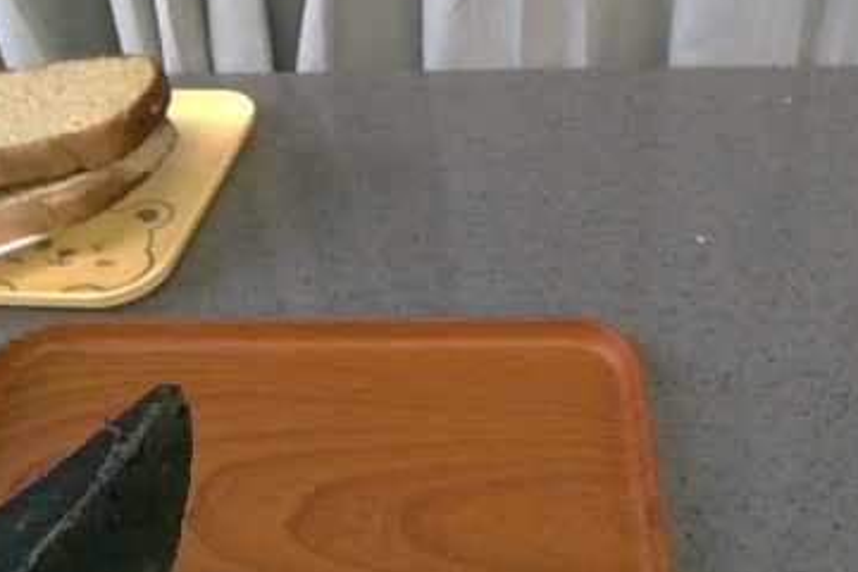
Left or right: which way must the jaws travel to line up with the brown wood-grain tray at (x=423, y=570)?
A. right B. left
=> B.
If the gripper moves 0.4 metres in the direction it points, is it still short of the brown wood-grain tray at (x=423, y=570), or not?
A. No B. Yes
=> A.
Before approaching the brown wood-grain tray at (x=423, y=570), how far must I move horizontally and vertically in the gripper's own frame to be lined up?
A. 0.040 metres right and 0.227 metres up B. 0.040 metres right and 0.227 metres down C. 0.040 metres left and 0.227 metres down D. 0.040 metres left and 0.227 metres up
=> C.
